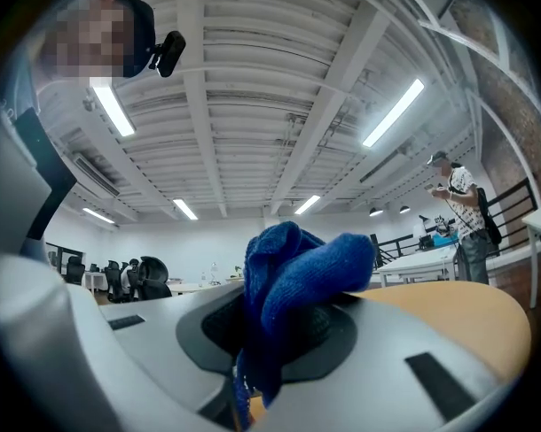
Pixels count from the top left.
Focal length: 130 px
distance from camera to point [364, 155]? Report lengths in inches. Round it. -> 101 inches.
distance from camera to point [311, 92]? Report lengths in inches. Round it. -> 53 inches.
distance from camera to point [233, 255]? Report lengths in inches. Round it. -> 157 inches.
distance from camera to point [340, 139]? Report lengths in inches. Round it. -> 84 inches.
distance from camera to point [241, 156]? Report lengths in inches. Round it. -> 92 inches.
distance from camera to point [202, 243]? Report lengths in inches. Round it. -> 154 inches.
